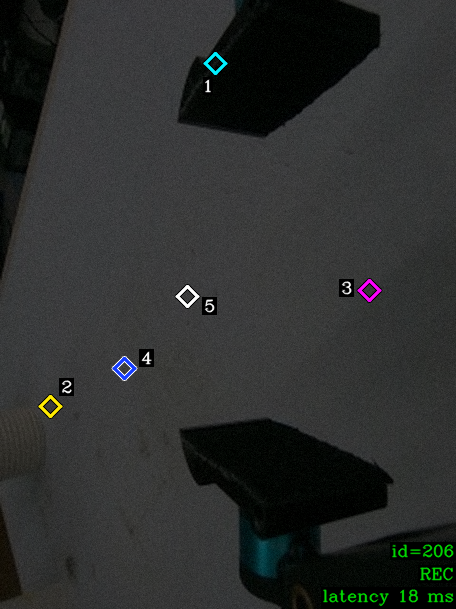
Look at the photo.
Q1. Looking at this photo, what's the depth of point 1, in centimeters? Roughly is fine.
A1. Approximately 9 cm.

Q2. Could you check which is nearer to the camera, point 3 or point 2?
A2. It looks like point 3 is nearer.

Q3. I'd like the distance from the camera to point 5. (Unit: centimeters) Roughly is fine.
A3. Approximately 26 cm.

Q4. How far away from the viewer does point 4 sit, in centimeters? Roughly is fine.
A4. I'd say 32 cm.

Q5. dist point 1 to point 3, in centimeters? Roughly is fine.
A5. Around 11 cm.

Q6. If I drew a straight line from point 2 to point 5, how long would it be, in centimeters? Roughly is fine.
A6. 26 cm

